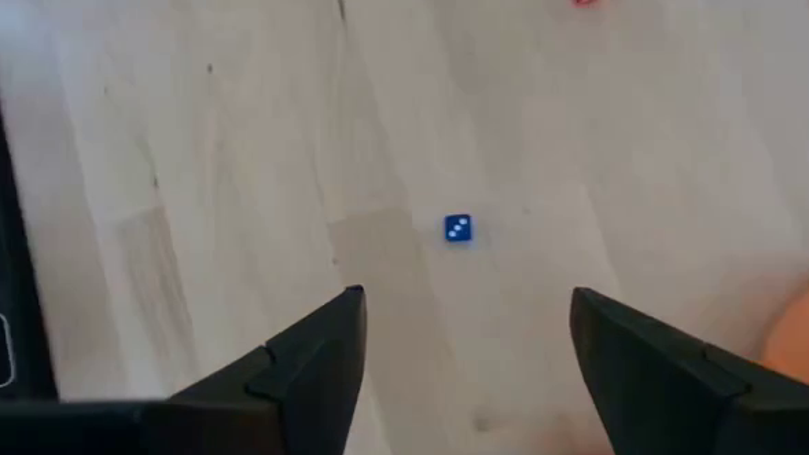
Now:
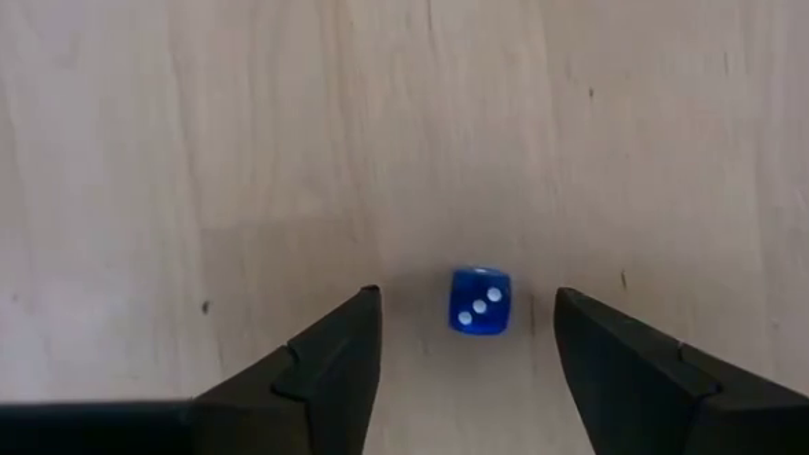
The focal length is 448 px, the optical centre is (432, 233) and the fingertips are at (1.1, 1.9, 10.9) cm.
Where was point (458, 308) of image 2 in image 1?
[449, 229]
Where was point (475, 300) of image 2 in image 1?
[455, 225]
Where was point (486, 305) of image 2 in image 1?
[460, 226]
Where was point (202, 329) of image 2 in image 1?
[334, 274]
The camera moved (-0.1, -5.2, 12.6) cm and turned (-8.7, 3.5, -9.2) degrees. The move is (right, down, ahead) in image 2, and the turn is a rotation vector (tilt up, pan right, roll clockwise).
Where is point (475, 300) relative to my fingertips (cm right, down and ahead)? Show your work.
Match in image 1: (455, 225)
Lens distortion: small
With the camera's turn undone = (455, 225) rotated by (8.7, -3.5, 9.2) degrees = (434, 158)
Disparity in y = 158 − 300 = -142 px
Pixels from centre = 158 − 233 = -75 px
Depth = (focal length × move down − pixels from centre × move ahead) / disparity = (448 × (-5.2) − (-75) × 12.6) / (-142) = (-2329.6 − (-945)) / (-142) = -1384.6 / (-142) = 9.8 cm
Right of the camera = (x − centre x) × depth / focal length = (475 − 432) × 9.8 / 448 = 0.9 cm
Down from the camera = (y − centre y) × depth / focal length = (300 − 233) × 9.8 / 448 = 1.5 cm
From the fingertips = (right, down, depth) − fingertips = (0.9, 1.5, 9.8) − (1.1, 1.9, 10.9) = (-0.2, -0.4, -1.1) cm
Is that point where the fingertips would close? yes
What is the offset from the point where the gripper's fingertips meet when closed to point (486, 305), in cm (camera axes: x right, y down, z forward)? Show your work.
Match in image 1: (460, 226)
Lens distortion: small
With the camera's turn undone = (460, 226) rotated by (8.7, -3.5, 9.2) degrees = (439, 160)
Disparity in y = 160 − 305 = -145 px
Pixels from centre = 160 − 233 = -73 px
Depth = (focal length × move down − pixels from centre × move ahead) / disparity = (448 × (-5.2) − (-73) × 12.6) / (-145) = (-2329.6 − (-919.8)) / (-145) = -1409.8 / (-145) = 9.7 cm
Right of the camera = (x − centre x) × depth / focal length = (486 − 432) × 9.7 / 448 = 1.2 cm
Down from the camera = (y − centre y) × depth / focal length = (305 − 233) × 9.7 / 448 = 1.6 cm
From the fingertips = (right, down, depth) − fingertips = (1.2, 1.6, 9.7) − (1.1, 1.9, 10.9) = (0.1, -0.3, -1.2) cm
Is that point where the fingertips would close? yes
